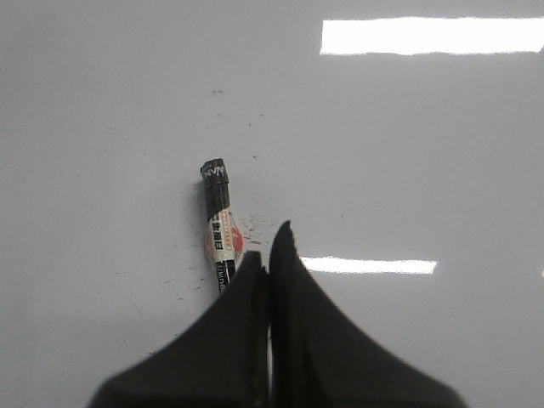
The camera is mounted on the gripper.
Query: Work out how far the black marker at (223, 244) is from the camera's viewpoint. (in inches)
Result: 12.6 inches
